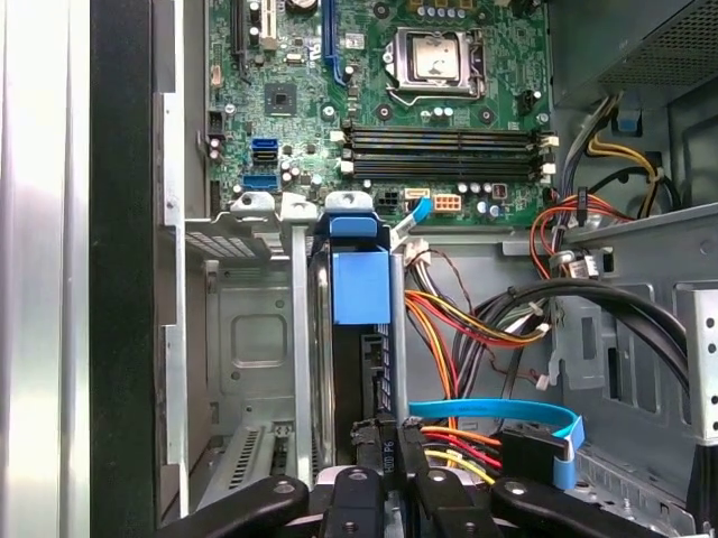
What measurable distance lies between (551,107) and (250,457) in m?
0.328

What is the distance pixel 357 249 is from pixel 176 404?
82 millimetres

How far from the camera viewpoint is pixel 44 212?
0.301 m

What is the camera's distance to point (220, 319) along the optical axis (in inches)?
12.16

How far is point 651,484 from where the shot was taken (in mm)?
233

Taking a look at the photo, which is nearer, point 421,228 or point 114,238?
point 114,238

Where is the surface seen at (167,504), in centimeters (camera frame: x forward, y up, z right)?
(14.1, -7.4, -6.1)

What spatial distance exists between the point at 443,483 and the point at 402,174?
234 millimetres

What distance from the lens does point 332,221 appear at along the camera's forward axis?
159mm

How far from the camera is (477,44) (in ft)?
1.068

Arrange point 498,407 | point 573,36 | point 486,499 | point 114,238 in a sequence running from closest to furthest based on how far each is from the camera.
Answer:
point 486,499 < point 114,238 < point 498,407 < point 573,36

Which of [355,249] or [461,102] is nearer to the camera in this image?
[355,249]

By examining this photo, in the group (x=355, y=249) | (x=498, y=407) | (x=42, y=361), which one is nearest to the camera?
(x=355, y=249)

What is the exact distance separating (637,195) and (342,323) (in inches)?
12.04

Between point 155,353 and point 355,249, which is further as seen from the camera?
point 355,249

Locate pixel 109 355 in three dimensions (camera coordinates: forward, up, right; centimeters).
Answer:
(13.5, -2.5, -7.7)

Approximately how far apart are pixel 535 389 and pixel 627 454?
0.079 meters

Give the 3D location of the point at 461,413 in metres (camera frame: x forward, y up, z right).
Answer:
(0.211, -0.066, 0.049)

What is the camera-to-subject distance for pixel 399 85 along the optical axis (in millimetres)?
315

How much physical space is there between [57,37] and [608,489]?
446 mm

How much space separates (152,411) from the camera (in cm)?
13.6

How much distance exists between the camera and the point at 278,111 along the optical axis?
30.6 cm

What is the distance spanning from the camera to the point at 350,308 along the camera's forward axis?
0.163 m
